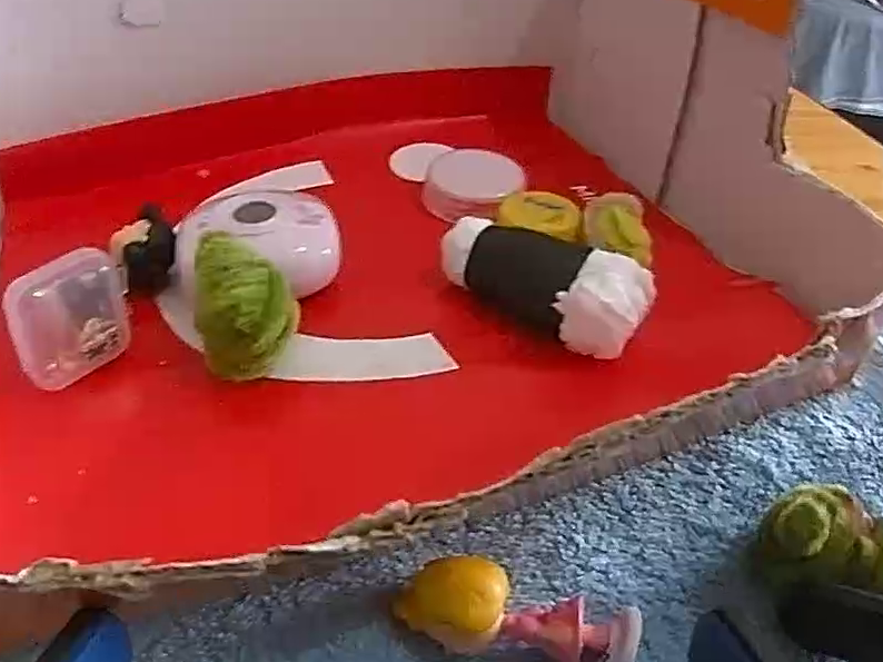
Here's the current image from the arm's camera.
Q: Sorting detections by x descending, would the cardboard box at (28, 94) come after or before an object sitting exactly at the image centre?
Options: before | after
A: after
Q: In standard image coordinates, is the x value of the green yarn ball at (244, 310) greater than half the image width?
Options: yes | no
A: no
